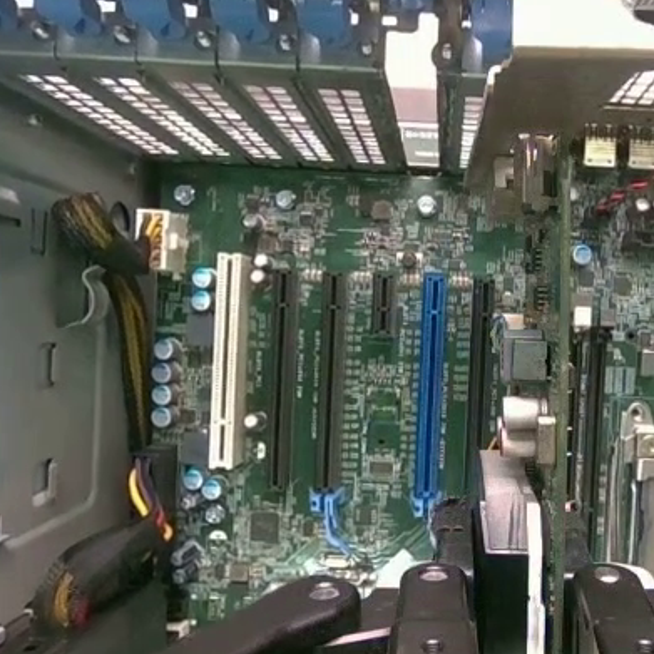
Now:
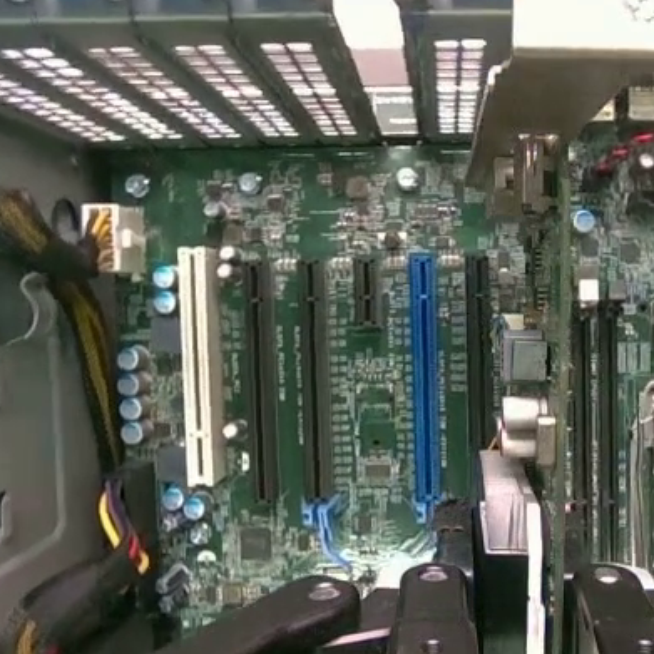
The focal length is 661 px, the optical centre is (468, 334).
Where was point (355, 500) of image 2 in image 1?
[358, 493]
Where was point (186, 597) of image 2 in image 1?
[196, 572]
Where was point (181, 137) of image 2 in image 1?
[228, 155]
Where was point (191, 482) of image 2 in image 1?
[212, 465]
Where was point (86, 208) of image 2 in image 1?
[140, 212]
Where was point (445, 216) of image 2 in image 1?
[458, 242]
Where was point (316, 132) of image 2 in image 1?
[350, 159]
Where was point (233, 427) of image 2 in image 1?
[253, 418]
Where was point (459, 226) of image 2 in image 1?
[470, 251]
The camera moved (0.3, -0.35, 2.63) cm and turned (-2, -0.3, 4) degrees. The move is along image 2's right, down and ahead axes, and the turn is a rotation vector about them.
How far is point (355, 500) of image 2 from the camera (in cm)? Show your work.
In image 1: (358, 493)
Lens distortion: small
Corrected for the turn = (358, 493) rotated by (2, 0.3, -4) degrees = (373, 476)
Disparity in y = 476 - 500 = -24 px
Pixels from centre = 476 - 334 = 142 px
Depth = (focal length · move down - pixels from centre · move ahead) / disparity = (661 · (-0.35) - 142 · 2.63) / (-24) = (-231.35 - 373.46) / (-24) = -604.81 / (-24) = 25.2 cm
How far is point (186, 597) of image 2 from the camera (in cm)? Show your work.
In image 1: (196, 572)
Lens distortion: small
Corrected for the turn = (196, 572) rotated by (2, 0.3, -4) degrees = (220, 564)
Disparity in x = 220 - 186 = 34 px
Pixels from centre = 220 - 468 = -248 px
Depth = (focal length · move right - pixels from centre · move ahead) / disparity = (661 · 0.3 - (-248) · 2.63) / 34 = (198.3 - (-652.24)) / 34 = 850.54 / 34 = 25.0 cm
